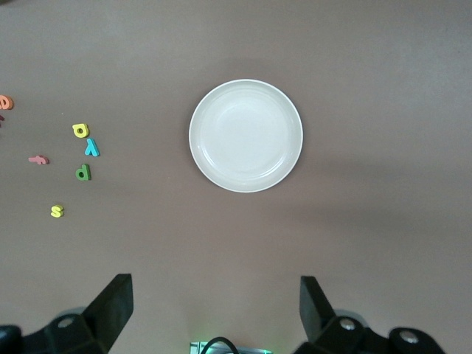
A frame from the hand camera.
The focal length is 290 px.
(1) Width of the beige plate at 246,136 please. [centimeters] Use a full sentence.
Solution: Side to side, the width of the beige plate at 246,136 is about 20.0 centimeters.
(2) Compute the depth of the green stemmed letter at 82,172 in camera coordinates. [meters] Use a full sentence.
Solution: In this image, the depth of the green stemmed letter at 82,172 is roughly 0.553 meters.
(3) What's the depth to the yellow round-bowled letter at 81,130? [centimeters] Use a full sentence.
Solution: The range from the camera to the yellow round-bowled letter at 81,130 is 53.7 centimeters.
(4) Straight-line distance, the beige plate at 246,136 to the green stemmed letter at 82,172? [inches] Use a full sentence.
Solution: The distance from the beige plate at 246,136 to the green stemmed letter at 82,172 is 12.9 inches.
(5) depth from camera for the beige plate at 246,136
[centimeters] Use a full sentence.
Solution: In this image, the depth of the beige plate at 246,136 is roughly 51.8 centimeters.
